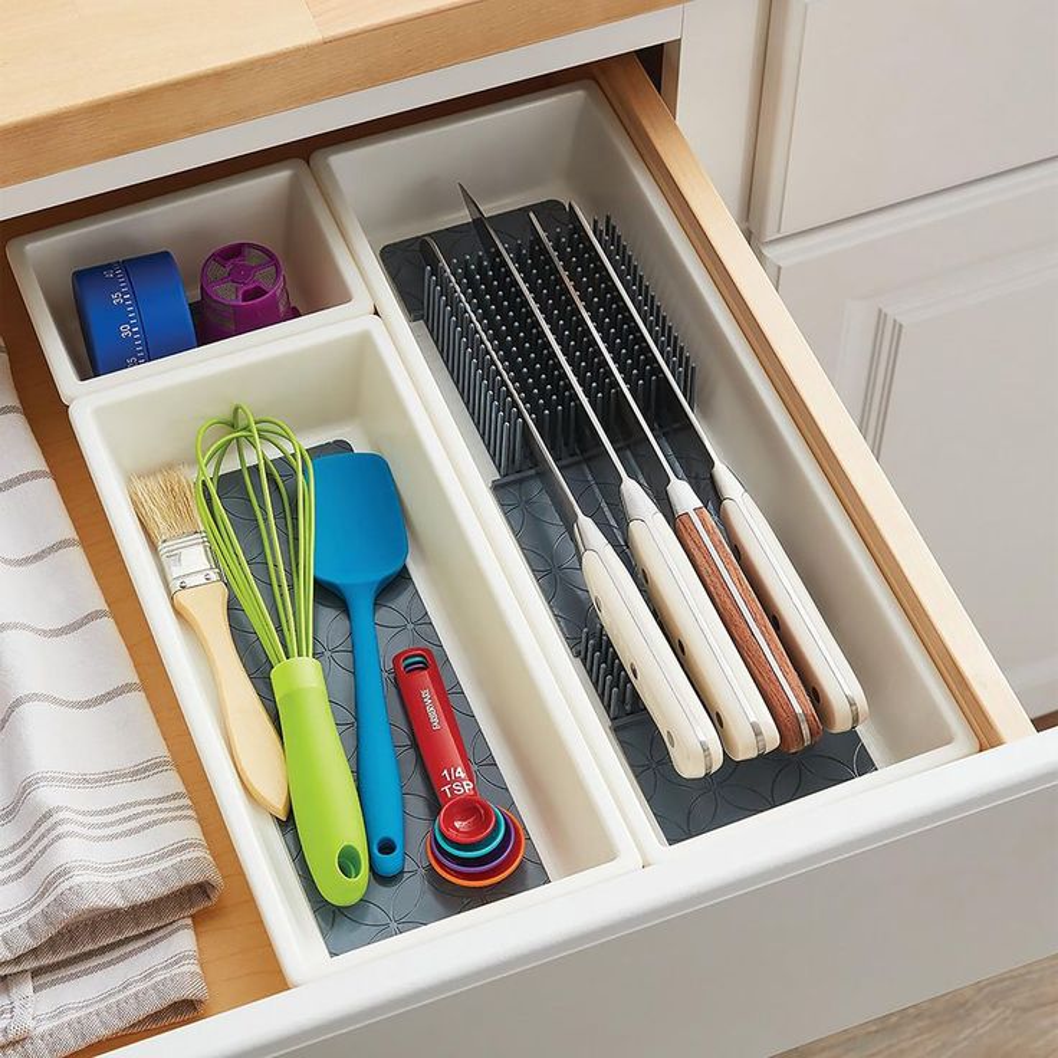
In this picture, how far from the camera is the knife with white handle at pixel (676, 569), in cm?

103.4 cm.

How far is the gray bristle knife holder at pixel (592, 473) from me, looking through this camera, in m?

1.146 m.

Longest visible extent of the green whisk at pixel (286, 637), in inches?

9.1 in.

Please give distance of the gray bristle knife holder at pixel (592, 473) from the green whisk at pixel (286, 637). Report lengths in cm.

17.4 cm.

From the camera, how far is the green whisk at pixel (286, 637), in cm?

107.9 cm.

